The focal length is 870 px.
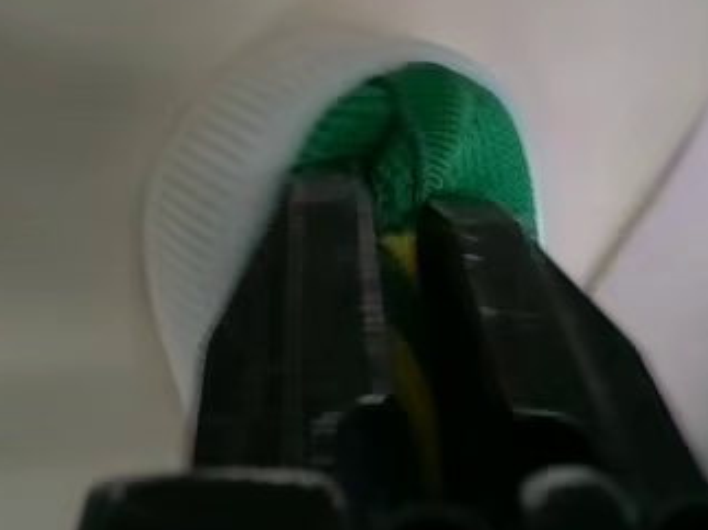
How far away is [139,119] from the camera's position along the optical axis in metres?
0.104

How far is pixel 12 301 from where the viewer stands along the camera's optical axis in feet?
0.348

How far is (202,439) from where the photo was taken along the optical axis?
0.218ft

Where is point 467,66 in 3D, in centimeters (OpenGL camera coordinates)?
(1.6, 2.7, -11.8)

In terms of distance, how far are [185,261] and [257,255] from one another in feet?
0.096

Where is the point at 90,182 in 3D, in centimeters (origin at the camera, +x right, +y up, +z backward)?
(-3.2, 1.0, -10.4)

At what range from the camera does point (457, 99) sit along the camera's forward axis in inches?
4.45

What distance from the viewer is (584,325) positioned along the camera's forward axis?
7.4 centimetres

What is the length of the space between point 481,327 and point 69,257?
5.8cm

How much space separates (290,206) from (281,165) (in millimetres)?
13

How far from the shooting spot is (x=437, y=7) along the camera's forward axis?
12.7cm

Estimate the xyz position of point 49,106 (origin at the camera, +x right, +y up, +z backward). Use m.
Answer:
(-0.035, 0.018, -0.097)

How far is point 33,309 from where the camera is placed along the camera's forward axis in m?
0.108

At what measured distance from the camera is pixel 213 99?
4.23 inches

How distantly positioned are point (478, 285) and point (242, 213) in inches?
1.47

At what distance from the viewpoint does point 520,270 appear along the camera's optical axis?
78mm
